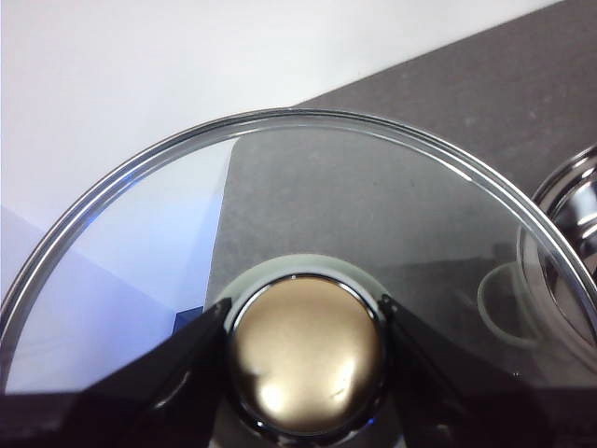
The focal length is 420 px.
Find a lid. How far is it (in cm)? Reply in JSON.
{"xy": [239, 191], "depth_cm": 79.2}
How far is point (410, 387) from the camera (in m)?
0.099
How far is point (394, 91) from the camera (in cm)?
75.5
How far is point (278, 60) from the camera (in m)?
0.779
